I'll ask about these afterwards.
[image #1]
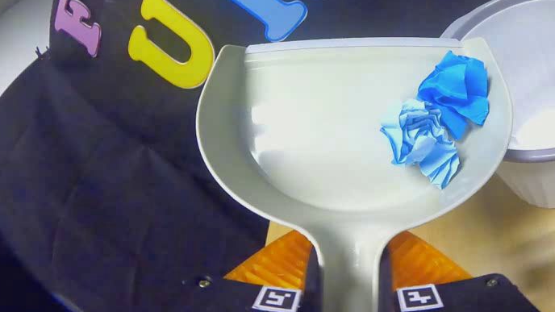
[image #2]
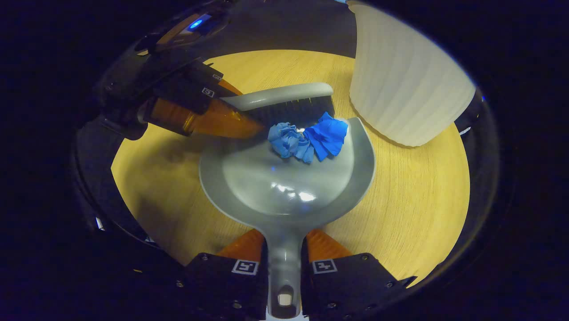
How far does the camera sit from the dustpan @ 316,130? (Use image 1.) About 166 mm
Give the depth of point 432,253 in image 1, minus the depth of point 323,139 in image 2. -71 mm
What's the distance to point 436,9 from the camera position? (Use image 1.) About 371 mm
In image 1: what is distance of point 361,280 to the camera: About 101 mm
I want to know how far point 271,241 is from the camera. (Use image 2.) About 106 mm
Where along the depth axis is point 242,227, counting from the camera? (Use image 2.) About 166 mm
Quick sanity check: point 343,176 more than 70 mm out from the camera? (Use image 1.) Yes
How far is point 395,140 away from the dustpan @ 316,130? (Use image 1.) About 52 mm
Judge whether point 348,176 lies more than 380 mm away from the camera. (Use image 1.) No
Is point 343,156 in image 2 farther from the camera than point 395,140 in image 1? Yes
